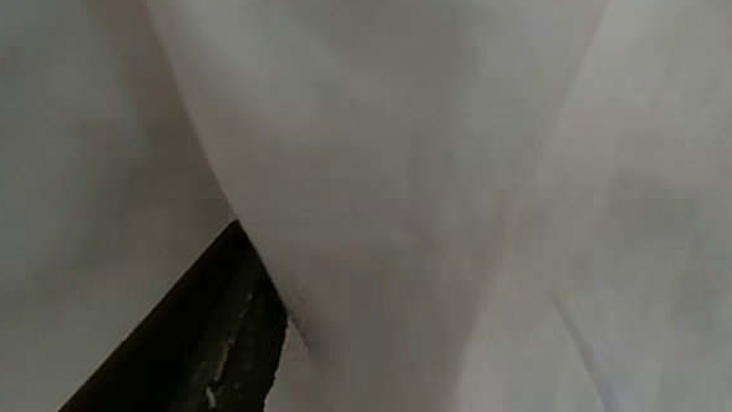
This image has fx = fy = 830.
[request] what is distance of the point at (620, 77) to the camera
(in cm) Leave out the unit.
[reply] 16
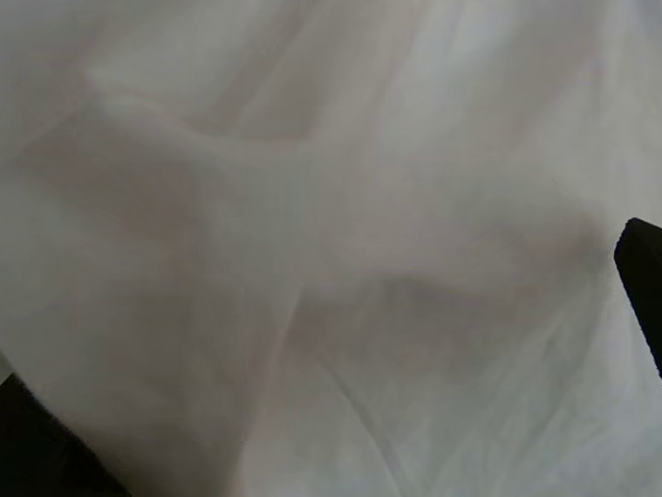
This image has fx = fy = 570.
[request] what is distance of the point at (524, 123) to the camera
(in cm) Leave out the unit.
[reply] 14
